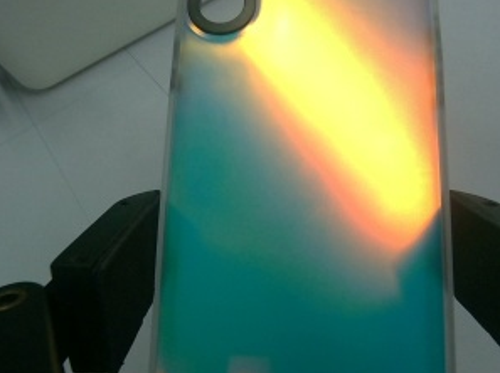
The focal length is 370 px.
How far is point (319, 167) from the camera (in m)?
0.08
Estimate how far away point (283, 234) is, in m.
0.08
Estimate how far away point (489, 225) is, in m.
0.08
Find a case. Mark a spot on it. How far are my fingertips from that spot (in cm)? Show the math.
Where the fingertips would meet: at (296, 215), depth ~ 11.2 cm
Case: at (307, 202), depth ~ 8.0 cm
Ahead = object depth - fingertip depth = 8.0 - 11.2 = -3.2 cm
Right of the fingertips ~ 0.0 cm
Down from the fingertips ~ -0.5 cm
Distance = sqrt(ahead**2 + right**2 + down**2) = sqrt((-3.2)**2 + 0.0**2 + (-0.5)**2) = 3.2 cm
